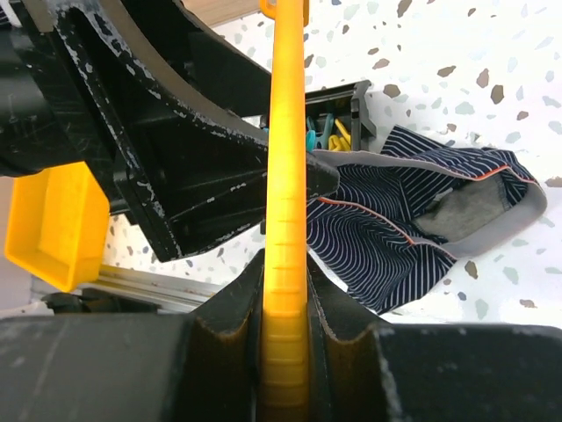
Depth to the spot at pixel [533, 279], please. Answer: 0.347 m
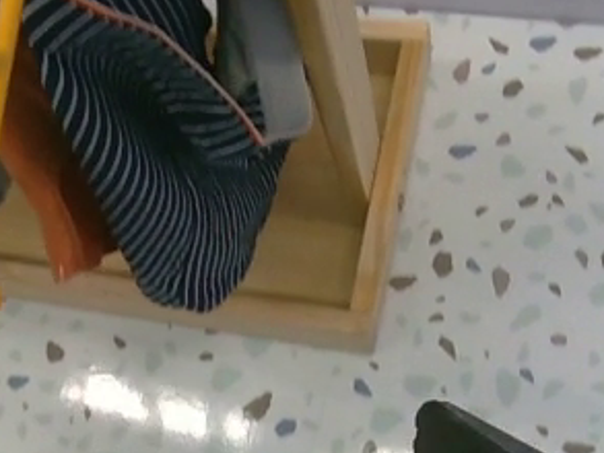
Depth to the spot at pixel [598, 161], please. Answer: 0.612 m
